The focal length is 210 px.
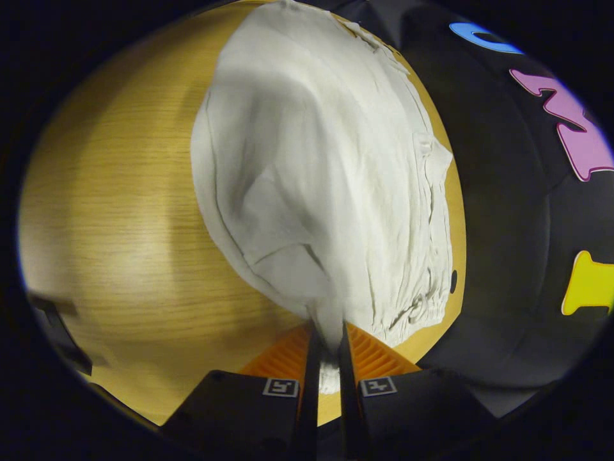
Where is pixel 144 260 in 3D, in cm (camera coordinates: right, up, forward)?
(-8.8, -1.8, 8.4)

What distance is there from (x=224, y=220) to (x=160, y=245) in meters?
0.041

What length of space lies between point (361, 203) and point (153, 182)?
0.142 m

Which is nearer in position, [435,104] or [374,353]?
[374,353]

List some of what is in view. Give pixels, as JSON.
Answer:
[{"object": "table", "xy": [118, 211]}]

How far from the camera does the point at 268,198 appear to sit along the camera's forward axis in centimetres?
10.7

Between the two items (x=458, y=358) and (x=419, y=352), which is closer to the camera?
(x=419, y=352)

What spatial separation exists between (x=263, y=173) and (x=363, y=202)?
82 mm

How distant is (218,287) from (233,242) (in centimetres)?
3.1

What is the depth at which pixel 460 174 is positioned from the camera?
0.407 metres

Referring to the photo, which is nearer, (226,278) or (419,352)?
(226,278)

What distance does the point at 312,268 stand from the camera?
0.119 metres

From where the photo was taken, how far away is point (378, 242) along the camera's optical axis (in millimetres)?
158

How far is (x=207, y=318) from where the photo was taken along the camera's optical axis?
3.91 inches

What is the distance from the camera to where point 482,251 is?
362 mm

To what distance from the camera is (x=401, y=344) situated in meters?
0.207

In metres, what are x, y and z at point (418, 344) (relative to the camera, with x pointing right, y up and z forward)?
(0.172, -0.203, 0.239)

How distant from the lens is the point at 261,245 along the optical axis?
107 millimetres
